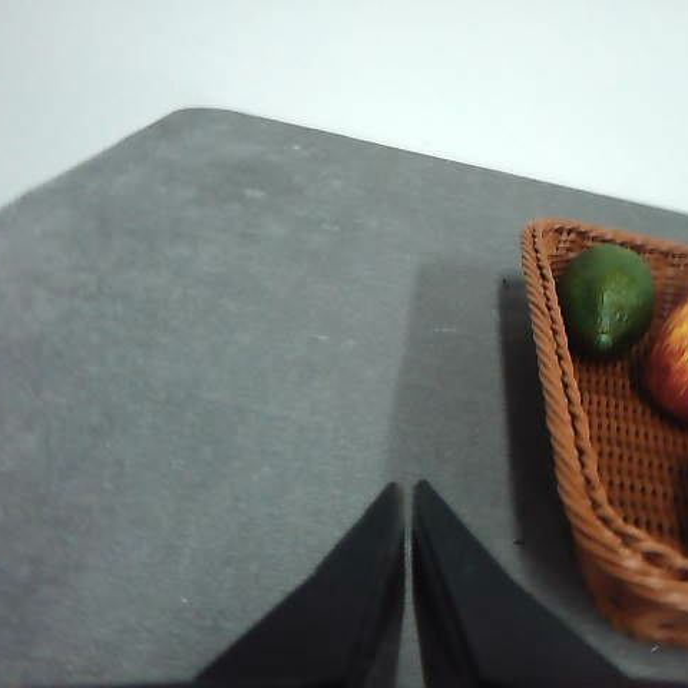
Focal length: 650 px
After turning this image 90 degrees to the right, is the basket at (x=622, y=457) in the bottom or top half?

Bottom

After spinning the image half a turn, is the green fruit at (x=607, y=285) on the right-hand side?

No

